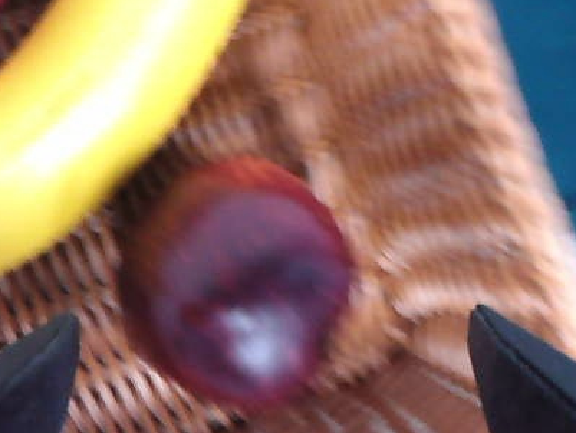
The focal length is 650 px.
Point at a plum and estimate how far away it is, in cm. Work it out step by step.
Position in the image: (239, 282)
Endpoints: (165, 374), (314, 194)
Apparent size = √((314 - 165)² + (374 - 194)²) = 234 px
Real size ≈ 5.6 cm
Depth = focal length · real size / apparent size = 650 · 5.6 / 234 = 15.6 cm
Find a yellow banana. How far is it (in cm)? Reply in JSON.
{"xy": [49, 128], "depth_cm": 15.8}
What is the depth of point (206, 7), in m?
0.17
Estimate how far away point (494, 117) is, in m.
0.16
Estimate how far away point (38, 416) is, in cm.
10.5
